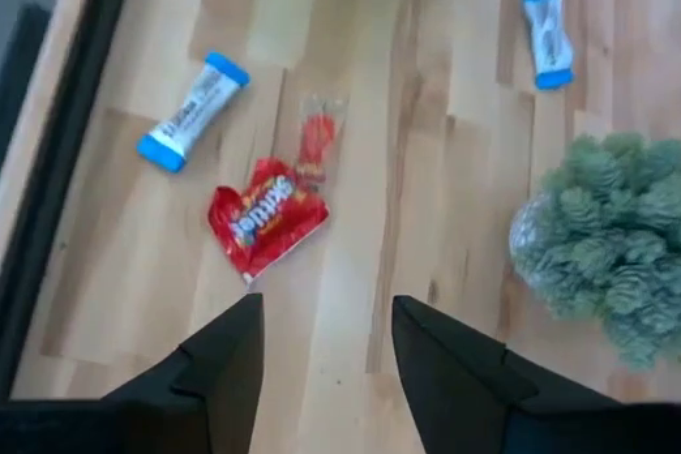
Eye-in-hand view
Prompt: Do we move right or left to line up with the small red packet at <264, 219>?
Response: Left.

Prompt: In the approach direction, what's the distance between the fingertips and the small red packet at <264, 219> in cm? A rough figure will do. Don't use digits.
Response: Eighteen centimetres.

